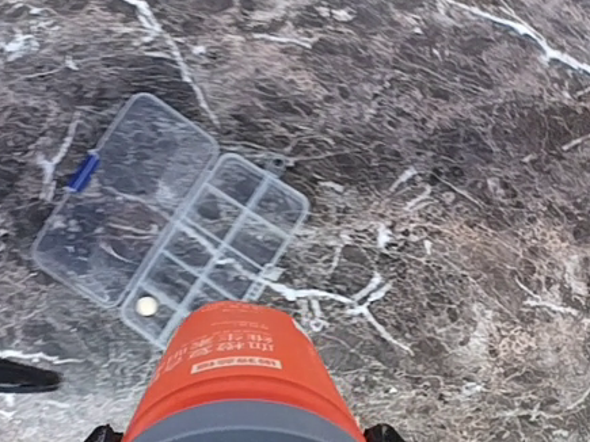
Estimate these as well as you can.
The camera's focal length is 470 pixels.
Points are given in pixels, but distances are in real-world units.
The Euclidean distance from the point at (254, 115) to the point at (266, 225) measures 7.5 centimeters.
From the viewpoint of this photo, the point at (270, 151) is 30.5 centimeters away.
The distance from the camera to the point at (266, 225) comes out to 29.8 centimeters.
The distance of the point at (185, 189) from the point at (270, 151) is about 6.2 centimeters.
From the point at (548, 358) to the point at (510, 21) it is 25.6 centimeters.
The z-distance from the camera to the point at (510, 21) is 32.4 centimeters.
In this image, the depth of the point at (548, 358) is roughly 28.9 centimeters.
